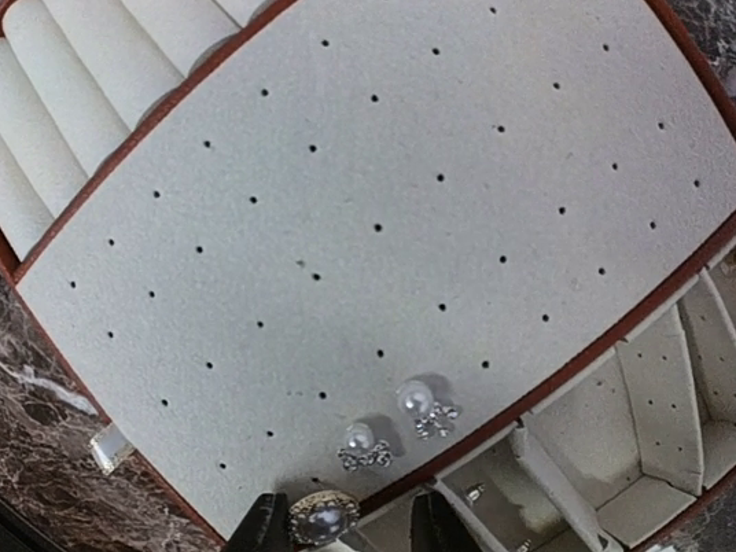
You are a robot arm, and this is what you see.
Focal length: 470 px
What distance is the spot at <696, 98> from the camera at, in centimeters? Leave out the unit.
7.6
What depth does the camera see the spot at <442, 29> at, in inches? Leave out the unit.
3.1
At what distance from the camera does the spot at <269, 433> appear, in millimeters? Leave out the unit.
92
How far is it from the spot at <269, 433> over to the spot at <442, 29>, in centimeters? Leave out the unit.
8.6
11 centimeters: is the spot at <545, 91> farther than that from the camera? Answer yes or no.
no
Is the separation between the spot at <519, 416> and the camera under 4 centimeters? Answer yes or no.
no
